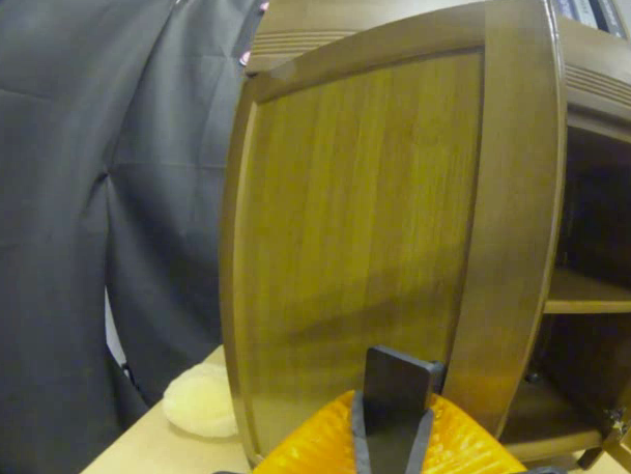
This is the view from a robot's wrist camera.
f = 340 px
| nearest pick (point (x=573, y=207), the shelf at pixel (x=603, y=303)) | The shelf at pixel (x=603, y=303) |
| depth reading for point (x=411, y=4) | 277 millimeters |
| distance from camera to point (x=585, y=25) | 223 millimeters |
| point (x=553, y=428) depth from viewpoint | 354 millimeters |
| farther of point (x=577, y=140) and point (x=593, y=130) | Point (x=577, y=140) |
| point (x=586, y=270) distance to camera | 470 millimeters |
